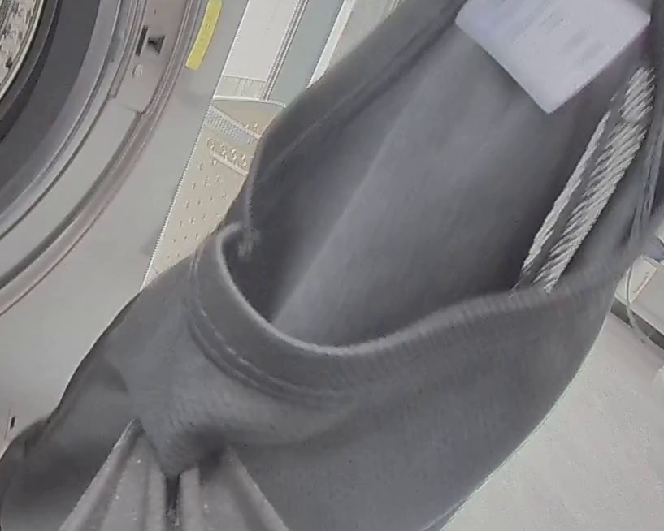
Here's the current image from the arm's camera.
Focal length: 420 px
- farther target (the spot at (20, 144), the spot at (155, 192)): spot at (155, 192)
- larger camera distance the spot at (55, 38) or the spot at (92, 284): spot at (92, 284)
- range to the spot at (190, 58) (centimeters): 28
